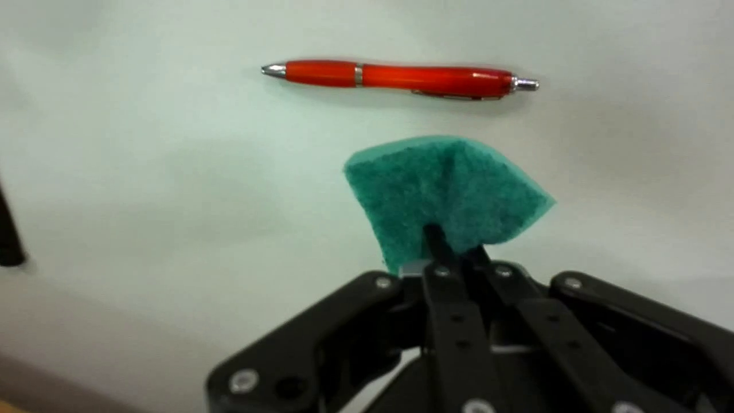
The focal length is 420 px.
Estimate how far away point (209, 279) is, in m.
0.279
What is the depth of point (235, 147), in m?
0.244
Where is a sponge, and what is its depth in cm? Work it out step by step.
Pixel: (413, 189)
Endpoints: (366, 215), (521, 170)
Apparent span = √((521 − 366)² + (215 − 170)²) = 161 px
True span ≈ 5.9 cm
Depth = focal length × true span ÷ apparent span = 420 × 5.9 ÷ 161 = 15.4 cm
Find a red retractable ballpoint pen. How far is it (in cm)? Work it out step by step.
Pixel: (436, 78)
Endpoints: (262, 72), (538, 86)
Apparent span = √((538 − 262)² + (86 − 72)²) = 276 px
True span ≈ 13.7 cm
Depth = focal length × true span ÷ apparent span = 420 × 13.7 ÷ 276 = 20.8 cm
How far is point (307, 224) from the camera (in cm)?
25.1
